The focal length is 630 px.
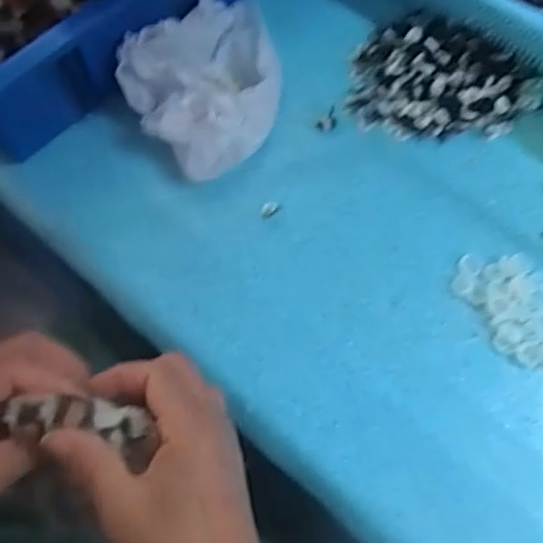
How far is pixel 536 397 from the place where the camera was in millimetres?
453

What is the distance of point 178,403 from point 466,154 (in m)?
0.32

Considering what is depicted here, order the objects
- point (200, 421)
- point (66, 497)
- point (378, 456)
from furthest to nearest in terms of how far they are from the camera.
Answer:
point (378, 456), point (66, 497), point (200, 421)

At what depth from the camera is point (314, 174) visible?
1.663 ft

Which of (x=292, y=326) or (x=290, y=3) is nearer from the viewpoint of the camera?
(x=292, y=326)

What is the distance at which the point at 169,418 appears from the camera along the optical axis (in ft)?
1.12

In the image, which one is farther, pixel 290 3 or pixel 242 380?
pixel 290 3

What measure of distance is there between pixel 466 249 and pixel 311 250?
121mm

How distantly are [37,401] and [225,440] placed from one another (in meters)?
0.10

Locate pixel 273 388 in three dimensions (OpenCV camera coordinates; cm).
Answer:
(0.2, 7.9, 45.6)

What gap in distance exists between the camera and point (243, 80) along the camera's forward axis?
0.49 m

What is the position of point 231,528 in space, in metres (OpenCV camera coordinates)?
(-0.019, 0.121, 0.326)

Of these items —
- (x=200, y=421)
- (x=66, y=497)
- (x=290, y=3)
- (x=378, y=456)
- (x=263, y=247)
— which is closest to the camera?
(x=200, y=421)

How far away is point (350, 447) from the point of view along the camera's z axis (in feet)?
1.46

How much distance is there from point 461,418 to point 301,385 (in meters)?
0.11

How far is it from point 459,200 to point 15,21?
37.3 centimetres

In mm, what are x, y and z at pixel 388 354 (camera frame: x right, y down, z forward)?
(85, 58, 465)

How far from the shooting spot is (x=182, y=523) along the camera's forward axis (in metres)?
0.32

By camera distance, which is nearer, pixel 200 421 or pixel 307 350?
pixel 200 421

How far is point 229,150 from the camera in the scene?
48.8cm

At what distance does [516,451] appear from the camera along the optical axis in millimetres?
444

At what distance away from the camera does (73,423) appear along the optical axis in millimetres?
344

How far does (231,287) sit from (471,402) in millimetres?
188
